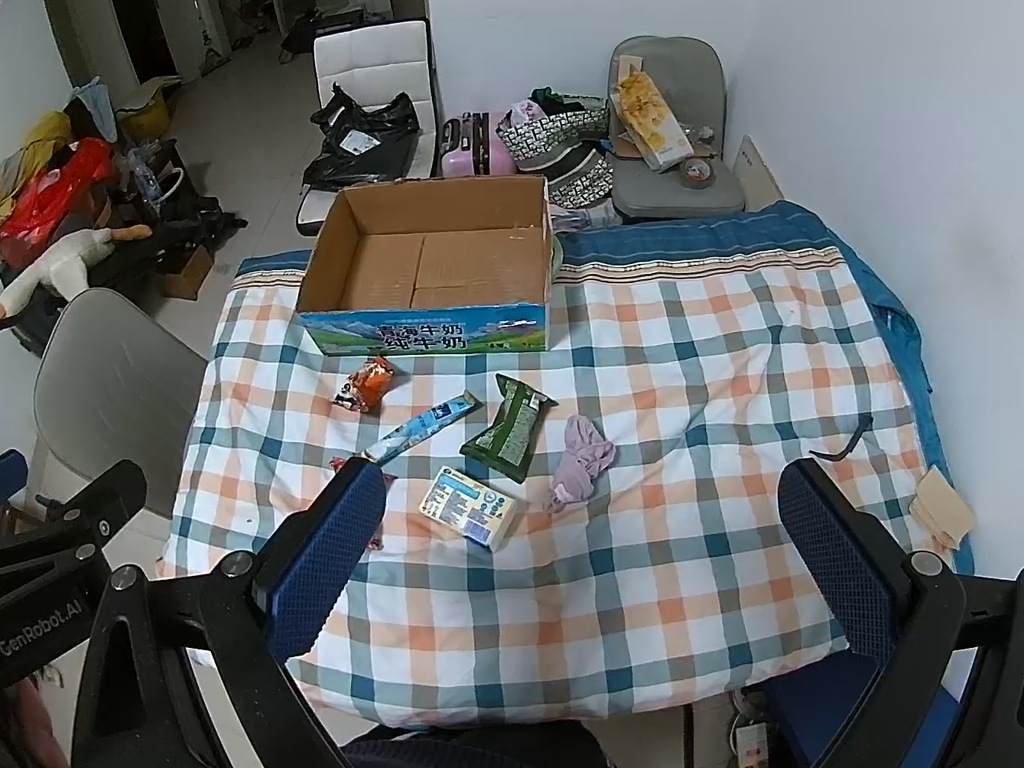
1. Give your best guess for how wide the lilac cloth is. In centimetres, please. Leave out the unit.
5.2
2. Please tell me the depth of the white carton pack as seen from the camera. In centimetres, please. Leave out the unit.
47.0
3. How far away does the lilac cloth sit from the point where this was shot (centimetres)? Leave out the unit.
51.5
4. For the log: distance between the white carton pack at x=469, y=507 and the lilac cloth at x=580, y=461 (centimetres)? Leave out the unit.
13.4
